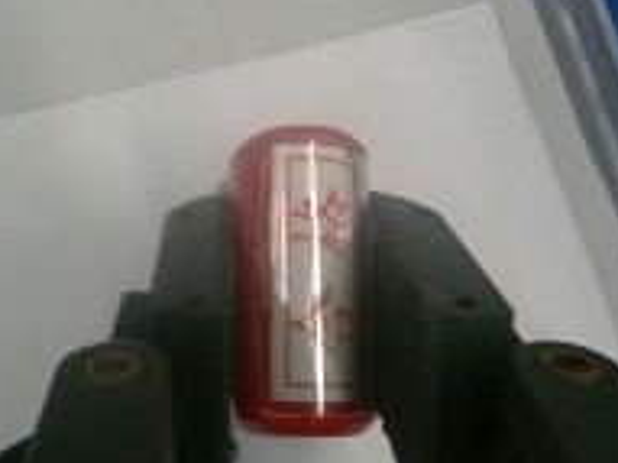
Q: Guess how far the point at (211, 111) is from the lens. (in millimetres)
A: 143
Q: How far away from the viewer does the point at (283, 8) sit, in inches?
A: 6.1
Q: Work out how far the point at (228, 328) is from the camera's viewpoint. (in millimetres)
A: 77
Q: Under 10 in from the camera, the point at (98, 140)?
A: yes
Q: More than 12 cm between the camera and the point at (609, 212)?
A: yes
